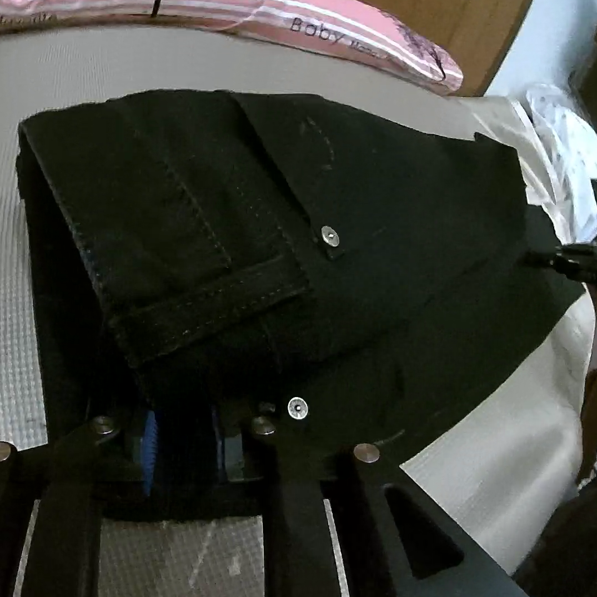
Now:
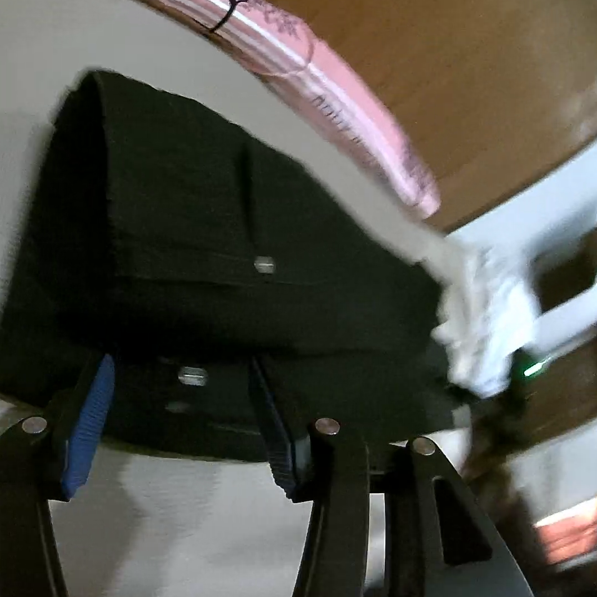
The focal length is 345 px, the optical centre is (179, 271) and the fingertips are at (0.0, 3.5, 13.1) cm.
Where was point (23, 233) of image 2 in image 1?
[37, 333]
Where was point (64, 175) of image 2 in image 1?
[51, 248]
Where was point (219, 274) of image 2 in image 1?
[269, 291]
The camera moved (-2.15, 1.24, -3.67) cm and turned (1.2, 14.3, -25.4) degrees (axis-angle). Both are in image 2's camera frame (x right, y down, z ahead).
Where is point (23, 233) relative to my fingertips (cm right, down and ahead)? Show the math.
Match in image 1: (37, 333)
Lens distortion: large, but it mostly cancels out here
Corrected for the turn = (37, 333) rotated by (-1.2, -14.3, 25.4) degrees = (-93, 252)
Disparity in x = -93 - 23 = -116 px
Pixels from centre = -93 - 179 = -272 px
Depth = (focal length * move right - pixels from centre * move ahead) / disparity = (345 * (-2.15) - (-272) * (-3.67)) / (-116) = (-741.75 - 998.24) / (-116) = -1739.99 / (-116) = 15.0 cm
Right of the camera ≈ -7.3 cm
Down from the camera ≈ -1.8 cm
Offset = (right, down, depth) - fingertips = (-7.3, -1.8, 15.0) - (0.0, 3.5, 13.1) = (-7.3, -5.3, 1.9) cm
If I closed now, would that point be between the fingertips? no
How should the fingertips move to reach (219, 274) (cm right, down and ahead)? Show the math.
Match in image 1: (269, 291)
Lens distortion: small
Corrected for the turn = (269, 291) rotated by (-1.2, -14.3, 25.4) degrees = (166, 315)
Disparity in x = 166 - 219 = -53 px
Pixels from centre = 166 - 179 = -13 px
Depth = (focal length * move right - pixels from centre * move ahead) / disparity = (345 * (-2.15) - (-13) * (-3.67)) / (-53) = (-741.75 - 47.71) / (-53) = -789.46 / (-53) = 14.9 cm
Right of the camera = (x - centre x) * depth / focal length = (219 - 179) * 14.9 / 345 = 1.7 cm
Down from the camera = (y - centre y) * depth / focal length = (274 - 271) * 14.9 / 345 = 0.1 cm
Offset = (right, down, depth) - fingertips = (1.7, 0.1, 14.9) - (0.0, 3.5, 13.1) = (1.7, -3.4, 1.8) cm
If I closed now, would that point be between the fingertips? no
